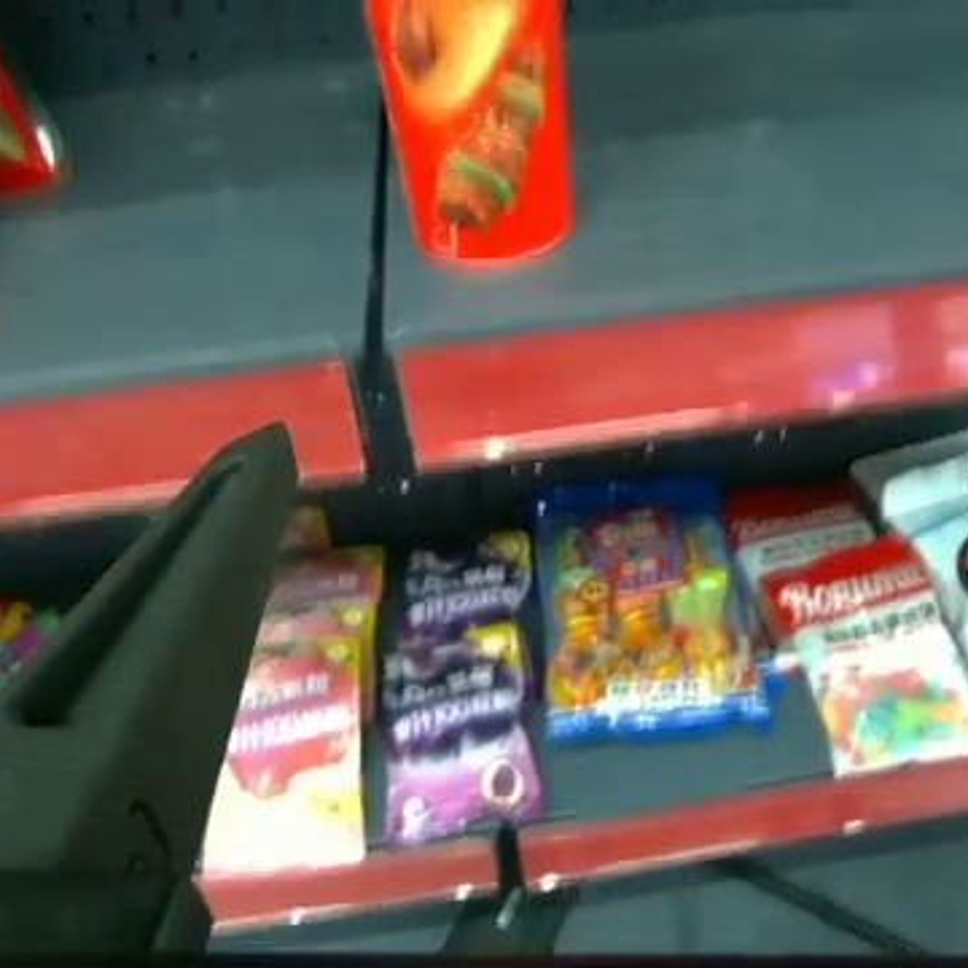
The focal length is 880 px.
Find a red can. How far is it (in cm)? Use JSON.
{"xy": [471, 52], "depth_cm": 28.4}
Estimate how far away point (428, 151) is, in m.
0.31
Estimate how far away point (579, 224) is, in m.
0.35
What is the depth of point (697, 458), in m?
0.78
